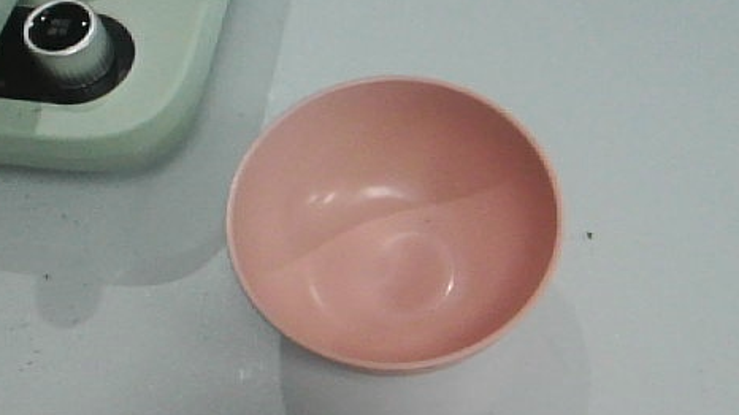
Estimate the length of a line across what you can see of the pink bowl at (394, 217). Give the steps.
Physical span ≈ 13.2 cm
Edges: (227, 224), (559, 224)
Span in pixels = 559 − 227 = 332 px
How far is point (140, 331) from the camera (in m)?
0.361
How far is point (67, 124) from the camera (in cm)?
33.4
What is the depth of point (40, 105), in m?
0.338
